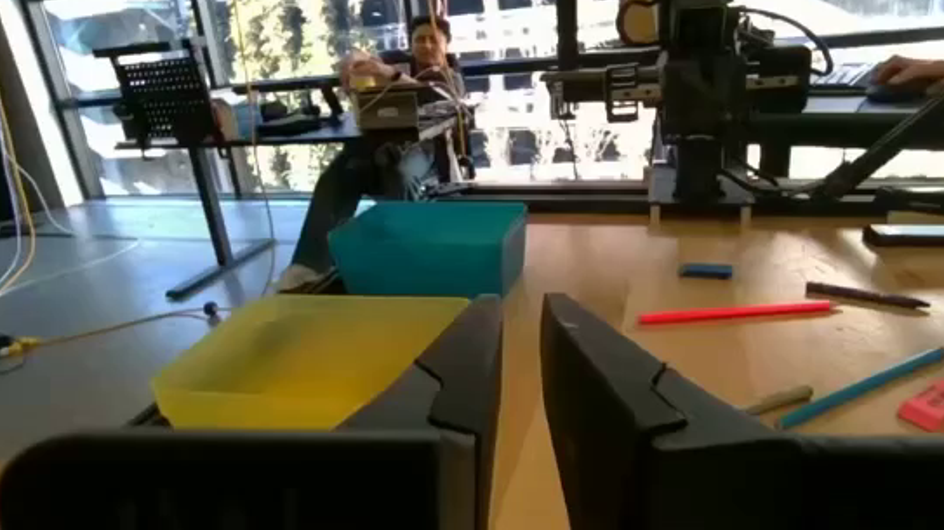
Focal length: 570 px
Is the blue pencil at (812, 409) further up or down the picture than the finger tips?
down
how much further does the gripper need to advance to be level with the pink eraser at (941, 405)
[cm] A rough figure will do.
19 centimetres
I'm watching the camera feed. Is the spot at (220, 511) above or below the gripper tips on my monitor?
below
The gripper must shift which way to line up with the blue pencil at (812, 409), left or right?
right
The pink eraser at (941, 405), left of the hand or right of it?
right
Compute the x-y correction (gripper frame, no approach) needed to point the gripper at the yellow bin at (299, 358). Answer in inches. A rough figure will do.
left 6 inches, then down 8 inches
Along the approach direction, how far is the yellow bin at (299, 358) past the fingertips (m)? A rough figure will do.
0.29 metres
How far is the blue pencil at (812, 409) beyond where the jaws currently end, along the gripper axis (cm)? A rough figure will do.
20 centimetres
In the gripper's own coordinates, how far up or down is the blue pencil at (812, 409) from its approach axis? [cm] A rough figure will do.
down 18 centimetres
